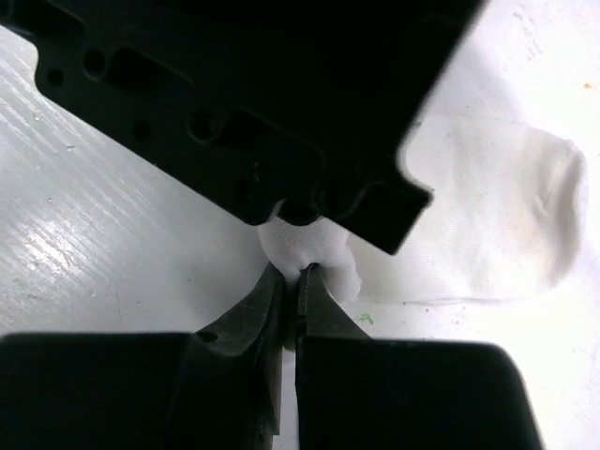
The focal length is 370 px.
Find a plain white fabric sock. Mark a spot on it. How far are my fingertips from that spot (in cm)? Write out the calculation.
Where the fingertips would meet: at (294, 268), depth ~ 14.9 cm
Plain white fabric sock: at (497, 236), depth ~ 18.1 cm
Ahead = object depth - fingertip depth = 18.1 - 14.9 = 3.2 cm
Right of the fingertips ~ 9.9 cm
Down from the fingertips ~ -1.2 cm
Straight-line distance = sqrt(ahead**2 + right**2 + down**2) = sqrt(3.2**2 + 9.9**2 + (-1.2)**2) = 10.5 cm
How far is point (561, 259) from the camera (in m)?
0.20
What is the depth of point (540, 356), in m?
0.20
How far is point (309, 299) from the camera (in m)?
0.10
